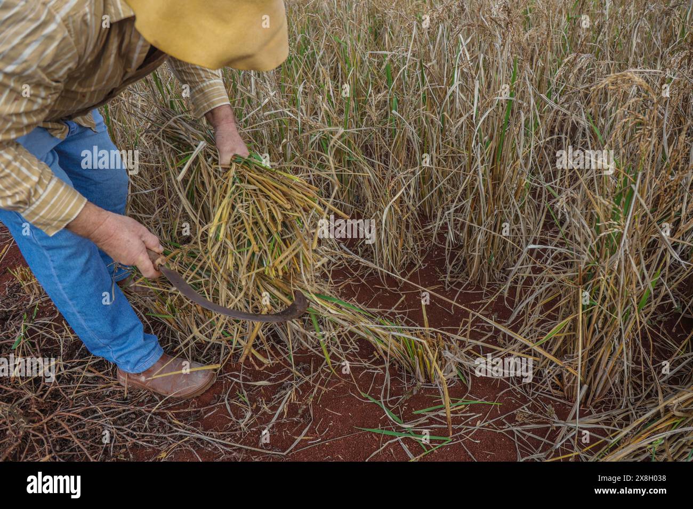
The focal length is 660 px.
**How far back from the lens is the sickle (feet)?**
About 5.1 ft.

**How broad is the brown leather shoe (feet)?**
About 0.4 ft.

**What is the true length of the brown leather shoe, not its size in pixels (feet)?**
About 0.9 ft.

